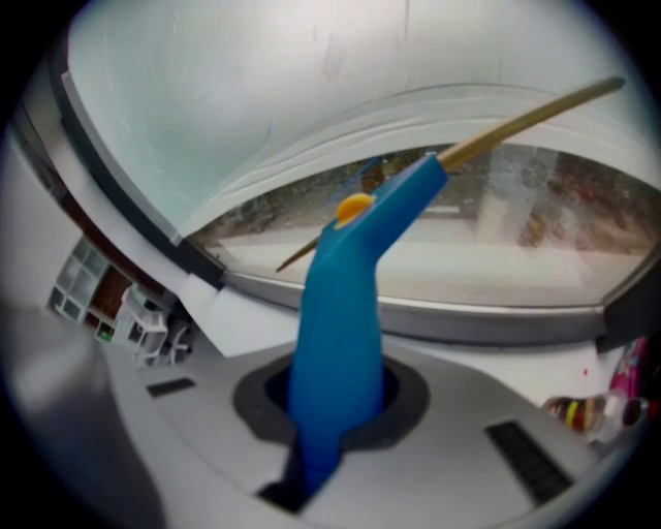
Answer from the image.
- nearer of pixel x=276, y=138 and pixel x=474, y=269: pixel x=276, y=138
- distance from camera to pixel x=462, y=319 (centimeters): 27
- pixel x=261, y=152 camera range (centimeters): 15
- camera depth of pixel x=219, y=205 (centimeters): 27
